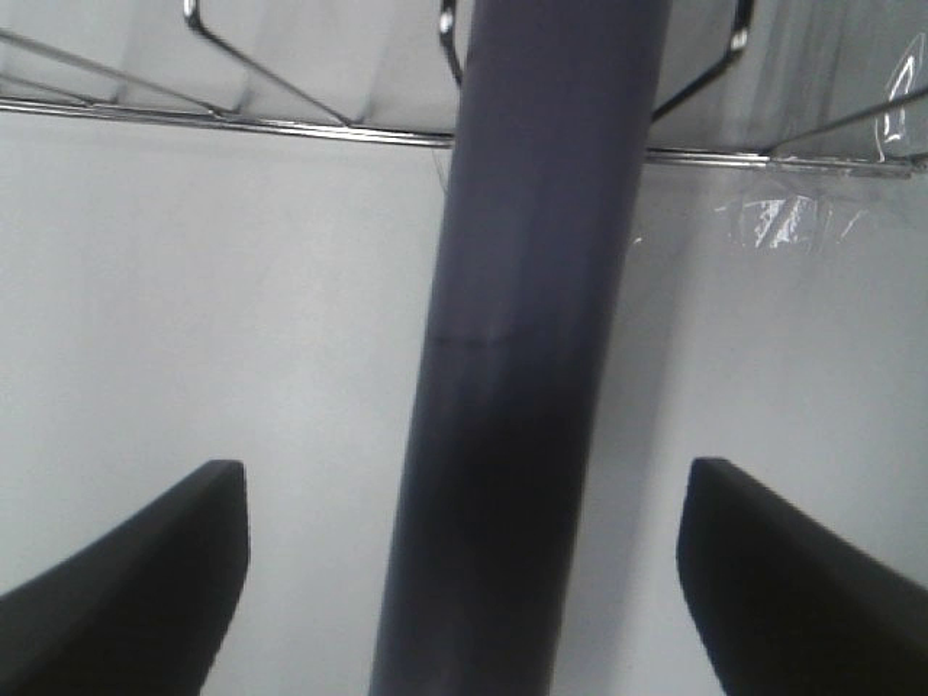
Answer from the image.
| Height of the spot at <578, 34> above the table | 0.10 m |
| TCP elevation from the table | 0.10 m |
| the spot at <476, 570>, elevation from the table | 0.11 m |
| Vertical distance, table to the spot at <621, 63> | 0.10 m |
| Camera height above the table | 0.21 m |
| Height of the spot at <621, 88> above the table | 0.10 m |
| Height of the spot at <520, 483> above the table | 0.11 m |
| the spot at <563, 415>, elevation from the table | 0.10 m |
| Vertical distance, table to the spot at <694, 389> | 0.00 m |
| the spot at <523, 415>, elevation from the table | 0.11 m |
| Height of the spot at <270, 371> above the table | 0.00 m |
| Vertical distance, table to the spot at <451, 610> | 0.11 m |
